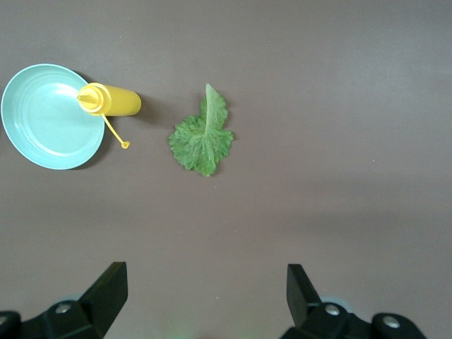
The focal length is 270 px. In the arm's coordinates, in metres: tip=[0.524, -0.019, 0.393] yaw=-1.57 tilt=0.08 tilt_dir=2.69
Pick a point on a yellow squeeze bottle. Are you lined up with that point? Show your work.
Yellow squeeze bottle: at (99, 99)
Spot straight below the gripper: (227, 163)
Gap right in the picture ≈ -0.176 m
Gap up in the picture ≈ 0.119 m
Picture right, in the arm's axes = (cos(yaw), sin(yaw)) = (cos(-1.57), sin(-1.57)) = (0.001, -1.000)
Picture up, in the arm's axes = (-sin(yaw), cos(yaw)) = (1.000, 0.001)
Move = gap right × picture right + gap up × picture up = -0.176 × (0.001, -1.000) + 0.119 × (1.000, 0.001) = (0.119, 0.176) m
Target = tip + move = (0.524, -0.019) + (0.119, 0.176) = (0.643, 0.157) m
Length of the move = √(0.119² + 0.176²) = 0.212 m
Lined up (within 0.02 m)? 0.212 ≥ 0.02, so no
